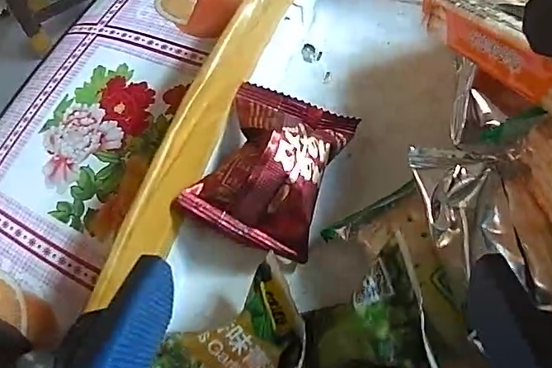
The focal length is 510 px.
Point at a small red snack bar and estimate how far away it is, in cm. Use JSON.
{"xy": [261, 195], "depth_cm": 17.4}
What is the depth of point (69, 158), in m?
0.219
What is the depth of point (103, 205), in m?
0.206
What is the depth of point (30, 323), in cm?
17.5
